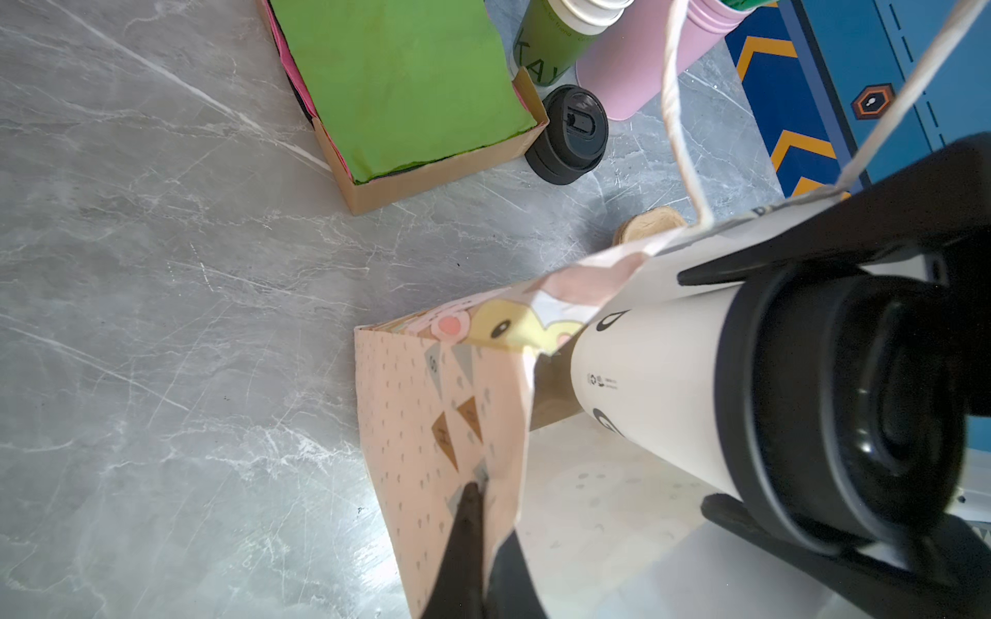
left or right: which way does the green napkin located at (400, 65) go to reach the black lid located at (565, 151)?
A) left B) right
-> B)
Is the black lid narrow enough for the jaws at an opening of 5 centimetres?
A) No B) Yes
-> A)
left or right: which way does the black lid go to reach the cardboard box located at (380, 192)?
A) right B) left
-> B)
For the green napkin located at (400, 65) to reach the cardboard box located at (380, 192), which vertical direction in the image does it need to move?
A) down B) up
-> A)
